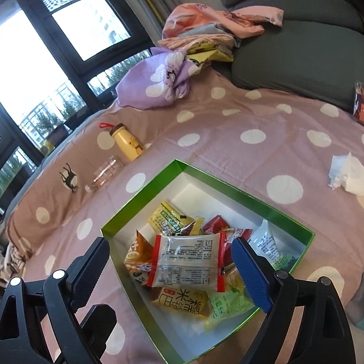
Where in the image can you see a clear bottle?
(104, 174)

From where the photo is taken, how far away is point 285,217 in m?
0.16

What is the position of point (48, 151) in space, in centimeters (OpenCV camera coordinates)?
(-98.8, -24.6, 98.7)

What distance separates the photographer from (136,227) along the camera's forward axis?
32.8 centimetres

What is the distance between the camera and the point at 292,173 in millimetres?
278

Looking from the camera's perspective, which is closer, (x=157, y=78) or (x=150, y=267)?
(x=150, y=267)

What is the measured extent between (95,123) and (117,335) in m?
0.65

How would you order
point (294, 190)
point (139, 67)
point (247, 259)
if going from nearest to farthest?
1. point (247, 259)
2. point (294, 190)
3. point (139, 67)

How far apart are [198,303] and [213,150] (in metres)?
0.34

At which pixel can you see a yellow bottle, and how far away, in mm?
(128, 143), 555 mm

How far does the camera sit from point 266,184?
0.29 meters

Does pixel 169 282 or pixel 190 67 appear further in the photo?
pixel 190 67

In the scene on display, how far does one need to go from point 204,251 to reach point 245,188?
0.543ft

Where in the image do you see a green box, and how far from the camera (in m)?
(141, 196), 0.312 m

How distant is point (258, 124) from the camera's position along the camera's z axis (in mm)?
427

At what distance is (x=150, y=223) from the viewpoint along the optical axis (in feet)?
1.04

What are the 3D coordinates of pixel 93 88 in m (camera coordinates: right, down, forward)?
(-0.634, -0.701, 1.016)

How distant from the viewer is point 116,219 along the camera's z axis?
297 mm

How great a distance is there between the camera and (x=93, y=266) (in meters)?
0.08

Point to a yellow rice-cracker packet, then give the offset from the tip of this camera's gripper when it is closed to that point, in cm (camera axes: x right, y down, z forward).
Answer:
[182,302], offset (1.0, 10.6, 5.0)

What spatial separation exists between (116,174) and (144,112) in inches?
9.49
